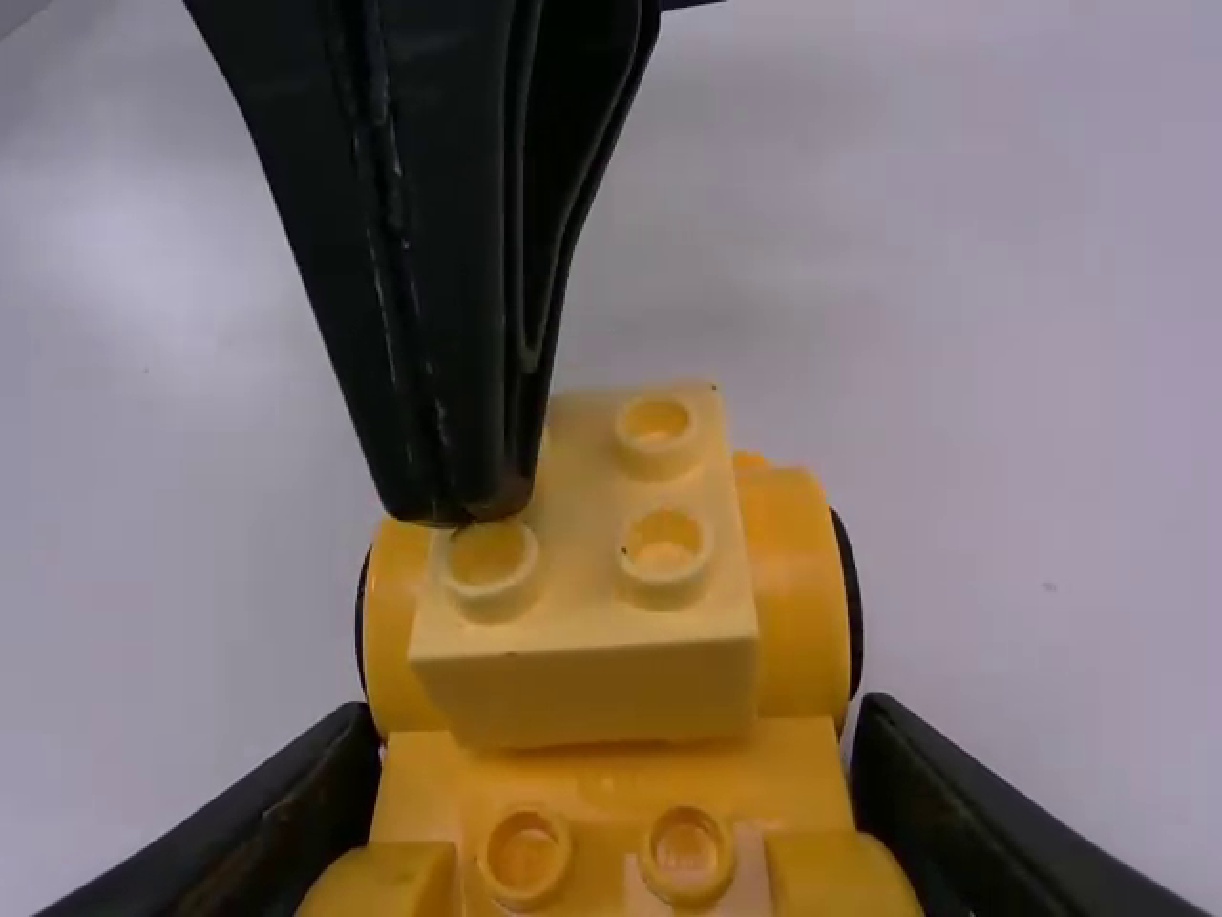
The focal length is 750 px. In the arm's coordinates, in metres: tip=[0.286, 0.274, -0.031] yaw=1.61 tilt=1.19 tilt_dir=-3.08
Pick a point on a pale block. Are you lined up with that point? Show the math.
Pale block: at (594, 667)
Spot straight below the gripper: (618, 742)
Error right in the picture ~ -0.001 m
Error up in the picture ~ -0.003 m
Picture right, in the arm's axes = (cos(yaw), sin(yaw)) = (cos(1.61), sin(1.61)) = (-0.039, 0.999)
Picture up, in the arm's axes = (-sin(yaw), cos(yaw)) = (-0.999, -0.039)
Move = error right * picture right + error up * picture up = -0.001 * (-0.039, 0.999) + (-0.003) * (-0.999, -0.039) = (0.003, -0.001) m
New position = tip + move = (0.286, 0.274) + (0.003, -0.001) = (0.289, 0.273) m
Distance to move = sqrt(0.003**2 + (-0.001)**2) = 0.003 m
Lined up (within 0.02 m)? 0.003 < 0.02, so yes
